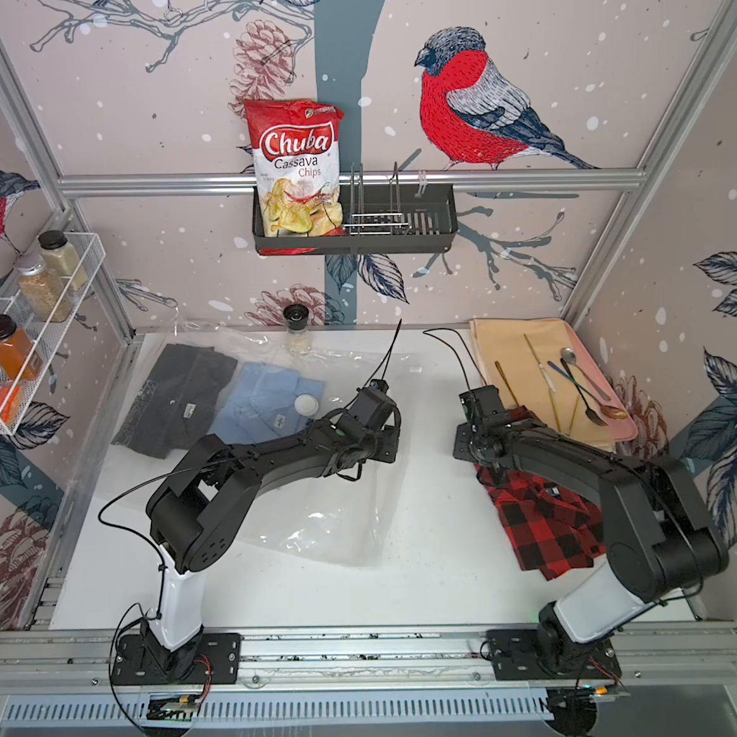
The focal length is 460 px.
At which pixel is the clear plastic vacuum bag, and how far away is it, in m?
(249, 386), 1.053 m
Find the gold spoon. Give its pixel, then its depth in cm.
(499, 370), 114.0 cm
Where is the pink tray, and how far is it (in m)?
(613, 414), 1.035 m
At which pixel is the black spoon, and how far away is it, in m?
(592, 416), 1.050 m
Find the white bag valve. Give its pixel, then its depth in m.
(304, 404), 1.043 m
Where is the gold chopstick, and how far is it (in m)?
(552, 389), 1.093 m
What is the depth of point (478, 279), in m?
1.200
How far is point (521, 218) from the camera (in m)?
1.069
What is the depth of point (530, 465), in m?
0.649
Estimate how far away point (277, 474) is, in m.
0.567
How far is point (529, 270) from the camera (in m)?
1.192
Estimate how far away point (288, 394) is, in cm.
107.8
